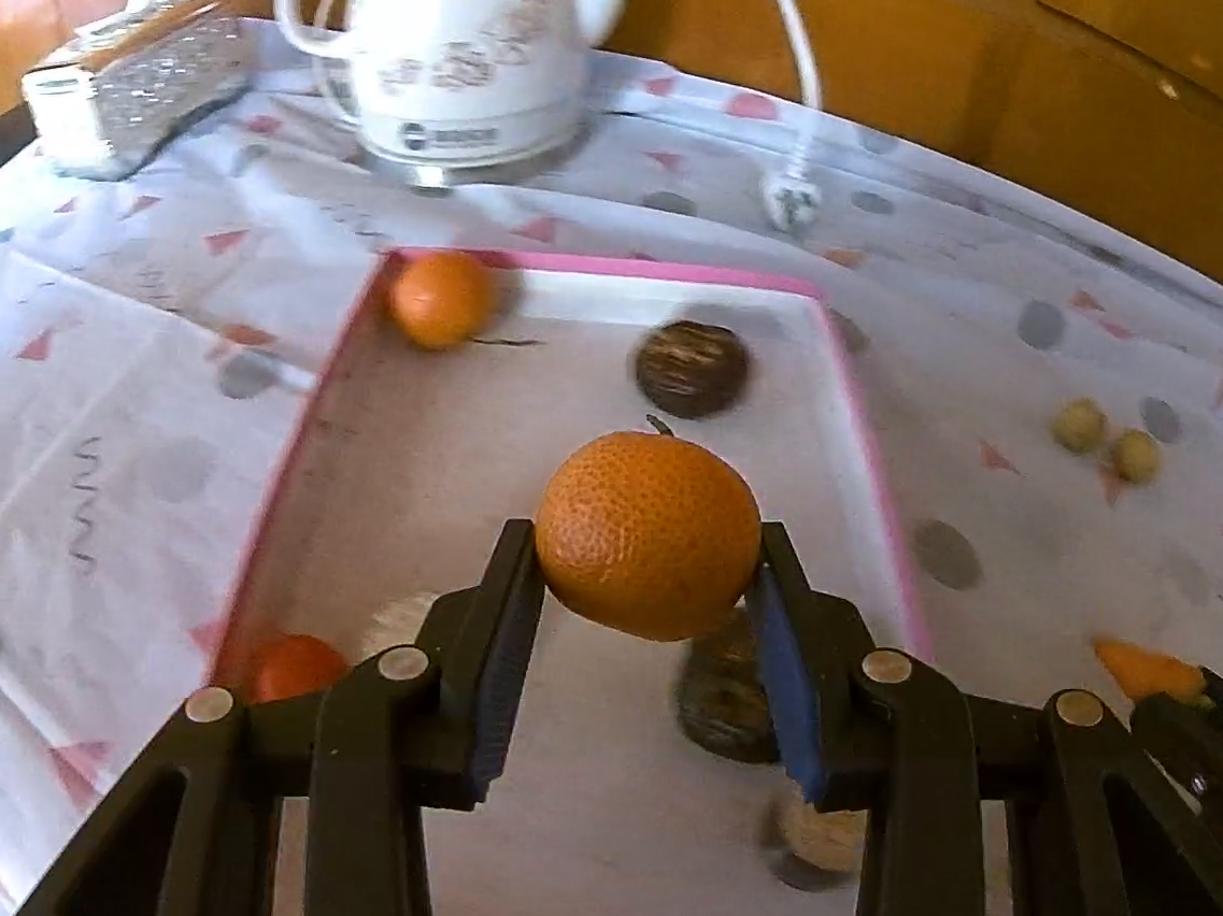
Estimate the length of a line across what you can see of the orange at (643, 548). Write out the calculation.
True span ≈ 3.4 cm
Endpoints: (617, 628), (680, 440)
Span in the image = √((680 − 617)² + (628 − 440)²) = 198 px
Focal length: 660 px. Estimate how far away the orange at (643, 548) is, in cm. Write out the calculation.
Depth = focal length × true span ÷ span in the image = 660 × 3.4 ÷ 198 = 11.3 cm
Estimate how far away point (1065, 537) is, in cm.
23.1
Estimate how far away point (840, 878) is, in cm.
12.3
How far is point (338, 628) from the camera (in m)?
0.17
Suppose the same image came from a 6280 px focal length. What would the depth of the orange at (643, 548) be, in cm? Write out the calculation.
Depth = focal length × true span ÷ span in the image = 6280 × 3.4 ÷ 198 = 107.8 cm
